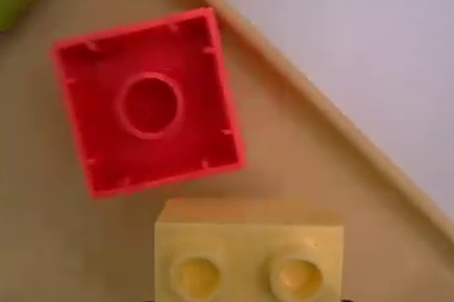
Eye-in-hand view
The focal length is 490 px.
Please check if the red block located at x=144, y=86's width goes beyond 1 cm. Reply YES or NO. YES
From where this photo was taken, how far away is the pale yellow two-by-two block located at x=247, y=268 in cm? 8.4 cm
